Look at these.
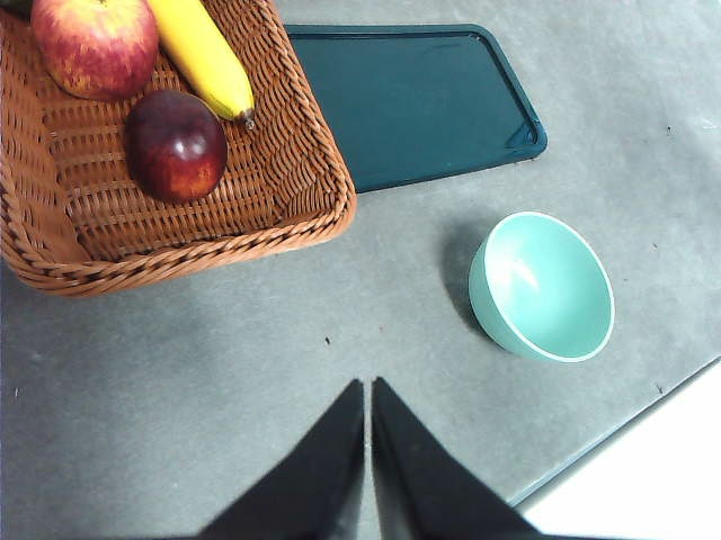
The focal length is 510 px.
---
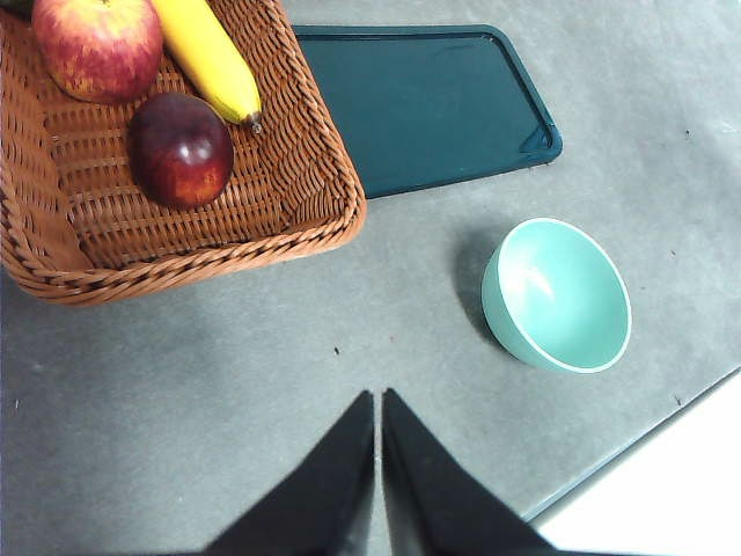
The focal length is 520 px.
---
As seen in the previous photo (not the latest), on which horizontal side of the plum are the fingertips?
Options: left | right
right

